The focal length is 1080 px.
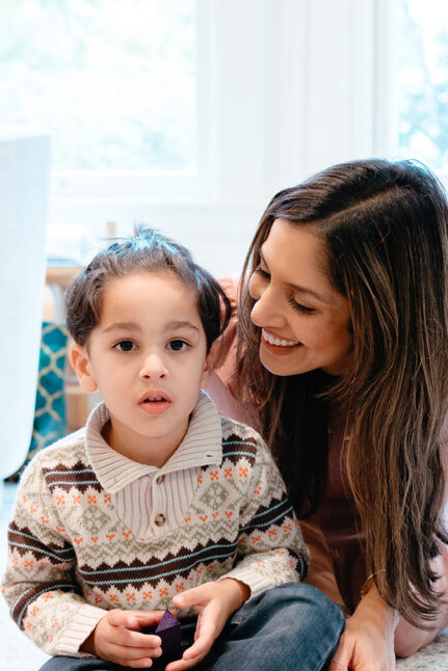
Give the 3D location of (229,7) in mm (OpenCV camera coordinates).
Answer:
(16, -980, 3226)

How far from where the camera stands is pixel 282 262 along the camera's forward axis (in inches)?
50.9

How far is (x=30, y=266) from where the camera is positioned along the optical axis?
6.78 feet

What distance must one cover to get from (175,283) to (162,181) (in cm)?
227

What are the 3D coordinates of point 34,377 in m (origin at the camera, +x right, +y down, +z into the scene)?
(-0.38, 0.08, 2.18)

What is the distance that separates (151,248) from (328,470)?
46cm

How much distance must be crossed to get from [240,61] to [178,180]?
430 mm

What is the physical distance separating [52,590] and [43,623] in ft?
0.15

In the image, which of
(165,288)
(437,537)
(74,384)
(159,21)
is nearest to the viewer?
(165,288)

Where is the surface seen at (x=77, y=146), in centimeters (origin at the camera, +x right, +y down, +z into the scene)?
(-48, -62, 354)

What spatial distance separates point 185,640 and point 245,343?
15.5 inches

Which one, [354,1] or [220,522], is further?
[354,1]

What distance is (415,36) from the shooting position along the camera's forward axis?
3205 millimetres

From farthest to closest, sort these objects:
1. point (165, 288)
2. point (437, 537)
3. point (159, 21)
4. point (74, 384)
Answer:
point (159, 21)
point (74, 384)
point (437, 537)
point (165, 288)

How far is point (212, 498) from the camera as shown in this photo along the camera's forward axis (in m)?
1.25

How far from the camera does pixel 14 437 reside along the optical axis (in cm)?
209

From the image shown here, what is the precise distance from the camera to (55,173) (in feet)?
11.6

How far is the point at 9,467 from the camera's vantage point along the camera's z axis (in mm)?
2106

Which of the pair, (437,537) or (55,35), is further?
(55,35)

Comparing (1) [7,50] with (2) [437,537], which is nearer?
(2) [437,537]

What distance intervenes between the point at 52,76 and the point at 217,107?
591 mm

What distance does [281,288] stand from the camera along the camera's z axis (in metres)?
1.31

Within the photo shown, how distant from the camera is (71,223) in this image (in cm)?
341
